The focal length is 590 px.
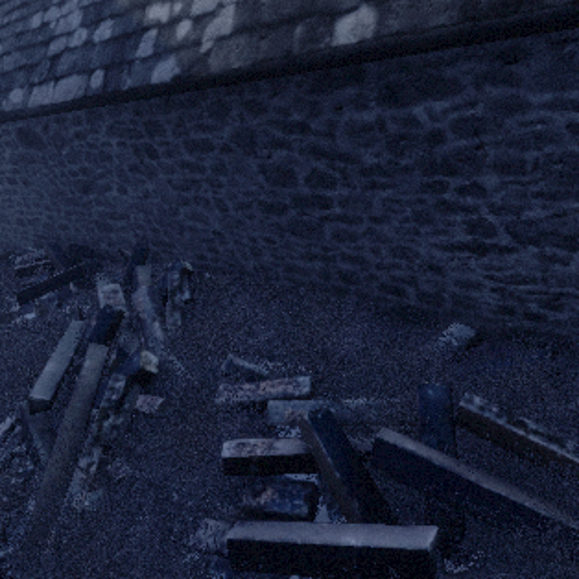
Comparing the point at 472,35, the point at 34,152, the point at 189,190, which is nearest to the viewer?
the point at 472,35

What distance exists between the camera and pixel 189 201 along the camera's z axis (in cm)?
656

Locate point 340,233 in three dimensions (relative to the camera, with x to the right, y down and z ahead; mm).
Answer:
(441, -557, 5616)

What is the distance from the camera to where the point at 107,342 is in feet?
20.7

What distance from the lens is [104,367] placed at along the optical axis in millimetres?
5989

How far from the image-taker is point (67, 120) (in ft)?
22.4

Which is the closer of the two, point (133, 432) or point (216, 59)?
point (216, 59)

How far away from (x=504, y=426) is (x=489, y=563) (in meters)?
0.78

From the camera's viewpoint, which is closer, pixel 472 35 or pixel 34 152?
pixel 472 35

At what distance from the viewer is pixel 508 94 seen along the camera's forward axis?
13.0ft

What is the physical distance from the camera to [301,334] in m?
5.85

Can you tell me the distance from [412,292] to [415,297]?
0.07 m

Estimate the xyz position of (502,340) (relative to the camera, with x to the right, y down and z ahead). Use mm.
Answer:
(1748, 372, 5447)

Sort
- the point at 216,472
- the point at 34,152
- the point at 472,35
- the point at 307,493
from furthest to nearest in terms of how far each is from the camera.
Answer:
1. the point at 34,152
2. the point at 216,472
3. the point at 307,493
4. the point at 472,35

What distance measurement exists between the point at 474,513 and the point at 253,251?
3401mm

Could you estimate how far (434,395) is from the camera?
4496 millimetres

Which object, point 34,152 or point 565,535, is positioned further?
point 34,152

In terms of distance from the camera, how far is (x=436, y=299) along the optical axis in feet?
18.2

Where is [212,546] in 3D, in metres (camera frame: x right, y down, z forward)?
(-0.60, 1.82, 4.58)

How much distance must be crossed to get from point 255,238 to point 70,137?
2.85 meters

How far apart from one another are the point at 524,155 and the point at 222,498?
334 cm

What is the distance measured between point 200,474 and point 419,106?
10.8 ft

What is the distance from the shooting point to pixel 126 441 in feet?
17.6
